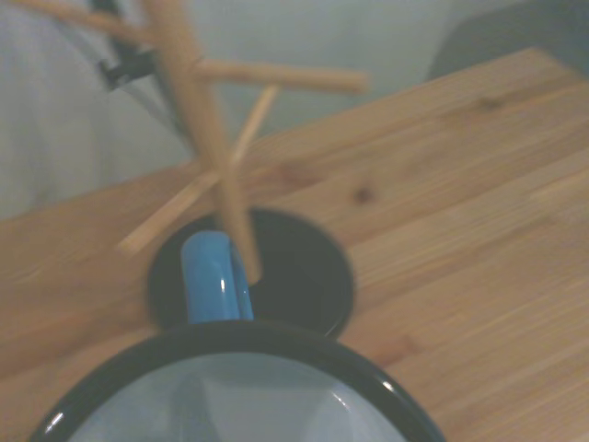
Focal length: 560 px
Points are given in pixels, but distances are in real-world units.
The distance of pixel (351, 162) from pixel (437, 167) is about 7.8 centimeters.
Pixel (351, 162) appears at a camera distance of 52.5 centimeters.
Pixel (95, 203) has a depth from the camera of 50.4 centimeters.
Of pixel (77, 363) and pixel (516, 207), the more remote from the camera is pixel (516, 207).
